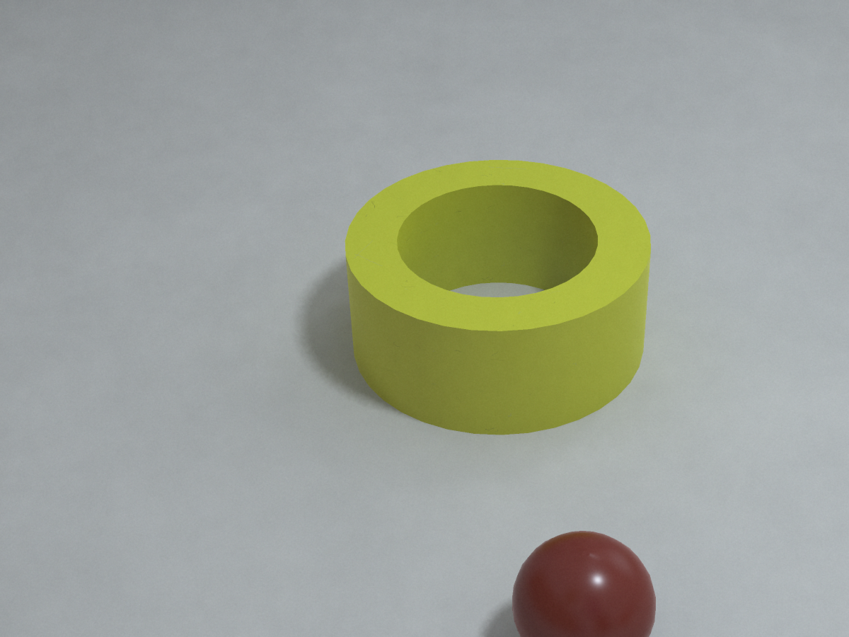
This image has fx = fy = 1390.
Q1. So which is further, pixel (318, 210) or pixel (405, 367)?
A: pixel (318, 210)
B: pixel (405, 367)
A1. A: pixel (318, 210)

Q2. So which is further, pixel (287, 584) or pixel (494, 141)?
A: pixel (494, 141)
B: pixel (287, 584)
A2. A: pixel (494, 141)

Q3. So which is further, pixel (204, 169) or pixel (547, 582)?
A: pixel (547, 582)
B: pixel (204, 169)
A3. B: pixel (204, 169)

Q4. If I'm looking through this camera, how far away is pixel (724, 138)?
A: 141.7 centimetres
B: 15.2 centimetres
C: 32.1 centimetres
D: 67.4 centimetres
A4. D: 67.4 centimetres

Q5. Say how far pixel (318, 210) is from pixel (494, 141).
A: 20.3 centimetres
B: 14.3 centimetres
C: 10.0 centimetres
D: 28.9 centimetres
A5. C: 10.0 centimetres

